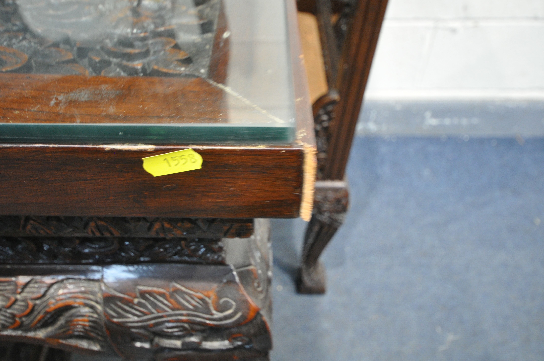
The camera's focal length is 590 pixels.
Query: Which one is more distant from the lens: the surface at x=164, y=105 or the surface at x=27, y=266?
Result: The surface at x=27, y=266
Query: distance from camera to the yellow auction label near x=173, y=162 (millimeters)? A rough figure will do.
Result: 374 mm
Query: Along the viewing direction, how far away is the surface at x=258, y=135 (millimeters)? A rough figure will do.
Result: 366 mm
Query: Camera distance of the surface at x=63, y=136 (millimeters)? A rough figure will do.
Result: 369 mm
